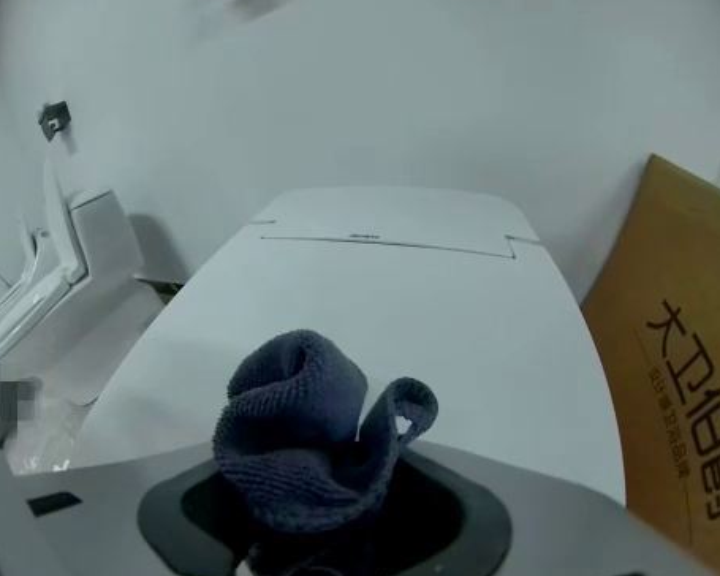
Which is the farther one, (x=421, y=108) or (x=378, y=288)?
(x=421, y=108)

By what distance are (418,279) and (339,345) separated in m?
0.096

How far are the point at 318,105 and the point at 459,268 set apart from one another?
0.463 metres

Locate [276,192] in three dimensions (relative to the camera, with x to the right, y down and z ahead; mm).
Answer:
(-213, -256, 589)

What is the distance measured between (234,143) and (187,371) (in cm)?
61.6

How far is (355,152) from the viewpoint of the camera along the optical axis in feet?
1.625

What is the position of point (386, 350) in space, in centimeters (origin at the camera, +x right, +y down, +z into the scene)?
(1.8, 4.1, 15.5)

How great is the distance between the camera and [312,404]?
60 millimetres

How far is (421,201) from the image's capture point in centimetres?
34.5

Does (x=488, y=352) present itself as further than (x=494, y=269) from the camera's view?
No

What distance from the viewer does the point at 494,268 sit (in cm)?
22.4

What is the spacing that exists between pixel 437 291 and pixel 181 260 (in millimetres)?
1025

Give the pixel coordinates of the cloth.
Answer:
(303, 434)

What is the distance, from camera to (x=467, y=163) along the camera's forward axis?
0.454 metres

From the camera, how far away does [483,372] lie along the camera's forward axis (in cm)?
14.0

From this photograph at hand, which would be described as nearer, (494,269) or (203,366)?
(203,366)

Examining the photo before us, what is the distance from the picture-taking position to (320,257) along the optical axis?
0.801 ft

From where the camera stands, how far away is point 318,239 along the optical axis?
0.893 ft

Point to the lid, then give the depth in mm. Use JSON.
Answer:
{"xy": [453, 323], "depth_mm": 172}
